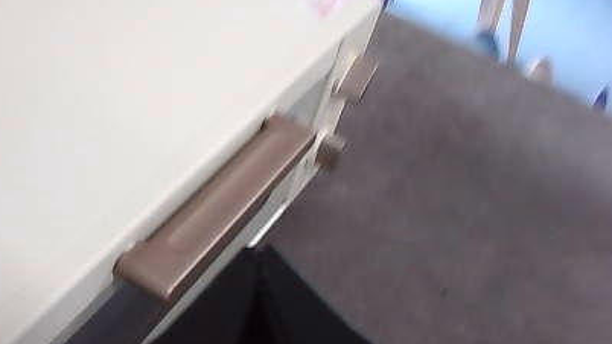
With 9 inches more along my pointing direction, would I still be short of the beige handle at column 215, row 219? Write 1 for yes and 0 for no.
0
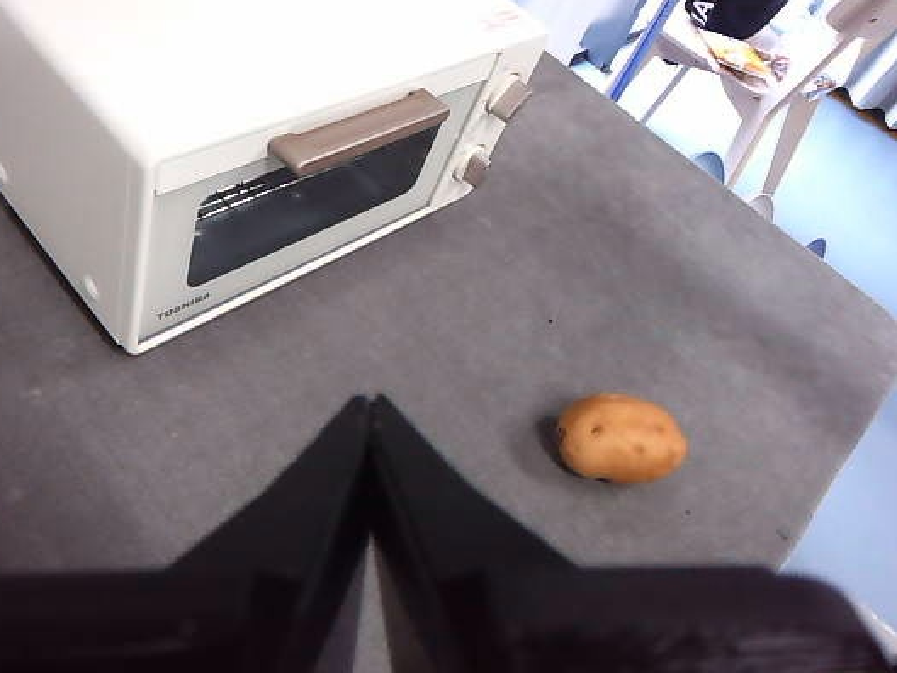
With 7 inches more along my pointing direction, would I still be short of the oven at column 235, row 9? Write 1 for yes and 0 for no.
1
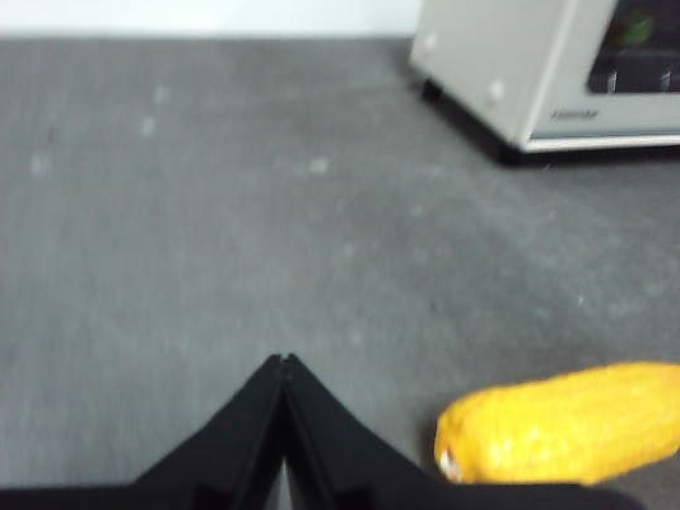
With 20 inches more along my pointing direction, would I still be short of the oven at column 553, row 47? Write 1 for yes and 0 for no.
0
